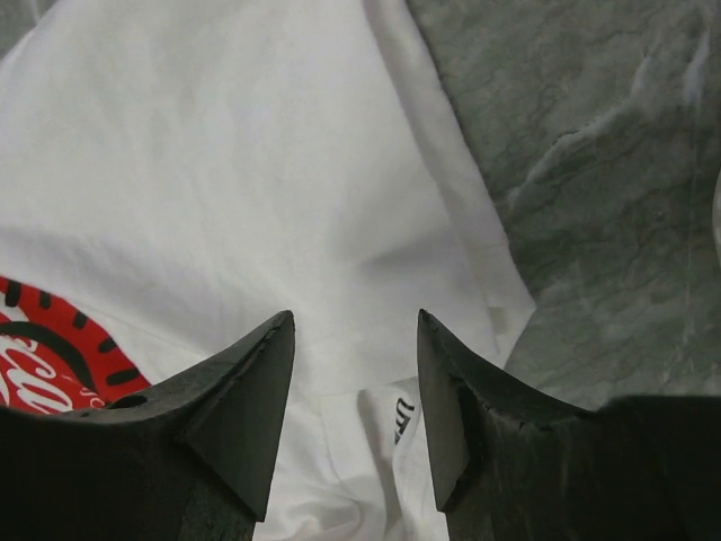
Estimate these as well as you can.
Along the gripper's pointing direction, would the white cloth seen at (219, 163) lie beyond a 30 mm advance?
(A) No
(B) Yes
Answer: B
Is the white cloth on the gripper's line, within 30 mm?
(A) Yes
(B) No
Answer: B
